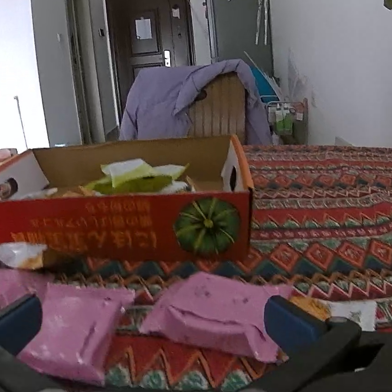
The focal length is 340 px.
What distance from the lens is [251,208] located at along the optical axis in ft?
0.97

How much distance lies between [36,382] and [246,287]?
0.656 ft

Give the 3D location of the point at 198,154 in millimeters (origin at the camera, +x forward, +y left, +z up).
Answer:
(509, -4, 62)

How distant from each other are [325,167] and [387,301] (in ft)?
1.19

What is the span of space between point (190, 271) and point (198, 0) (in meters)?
4.80

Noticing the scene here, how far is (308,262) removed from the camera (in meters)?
0.31

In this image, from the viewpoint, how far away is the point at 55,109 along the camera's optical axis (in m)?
2.92

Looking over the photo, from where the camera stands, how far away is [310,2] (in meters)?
1.63

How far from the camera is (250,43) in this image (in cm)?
288.6

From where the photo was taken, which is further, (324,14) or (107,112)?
(107,112)

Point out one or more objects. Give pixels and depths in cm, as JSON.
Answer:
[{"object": "red cardboard box", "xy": [103, 228], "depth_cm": 30.7}, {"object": "orange wrapper", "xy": [20, 254], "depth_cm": 27.8}, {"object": "patterned tablecloth", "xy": [360, 235], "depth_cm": 34.9}]

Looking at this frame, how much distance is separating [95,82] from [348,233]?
4.16 meters

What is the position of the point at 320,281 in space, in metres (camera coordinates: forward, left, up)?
(0.281, -0.112, -0.073)

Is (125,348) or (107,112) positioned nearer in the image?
(125,348)

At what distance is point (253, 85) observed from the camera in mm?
1185

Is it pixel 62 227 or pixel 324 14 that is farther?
pixel 324 14

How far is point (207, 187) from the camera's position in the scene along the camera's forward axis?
1.643 ft

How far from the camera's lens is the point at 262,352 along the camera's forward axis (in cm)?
18.9
